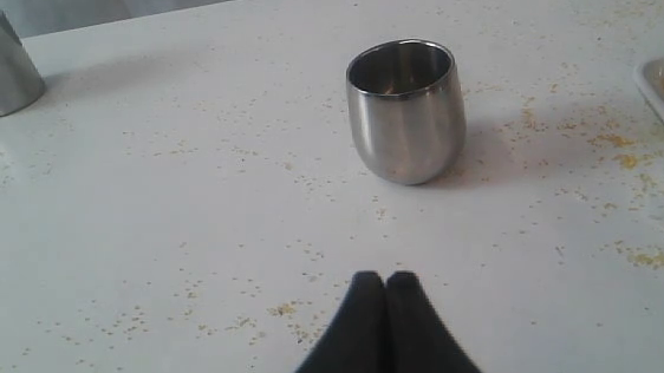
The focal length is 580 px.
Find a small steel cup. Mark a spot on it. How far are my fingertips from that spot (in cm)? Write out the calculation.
Where the fingertips would meet: pixel (384, 314), depth: about 12.0 cm
Small steel cup: pixel (402, 111), depth: about 33.0 cm
Forward = object depth - fingertip depth = 33.0 - 12.0 = 21.0 cm
Right of the fingertips: about 1.3 cm
Down from the fingertips: about -5.9 cm
Straight-line distance = sqrt(forward^2 + right^2 + down^2) = sqrt(21.0^2 + 1.3^2 + (-5.9)^2) = 21.9 cm
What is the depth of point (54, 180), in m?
0.444
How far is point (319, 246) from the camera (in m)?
0.344
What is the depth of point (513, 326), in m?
0.280
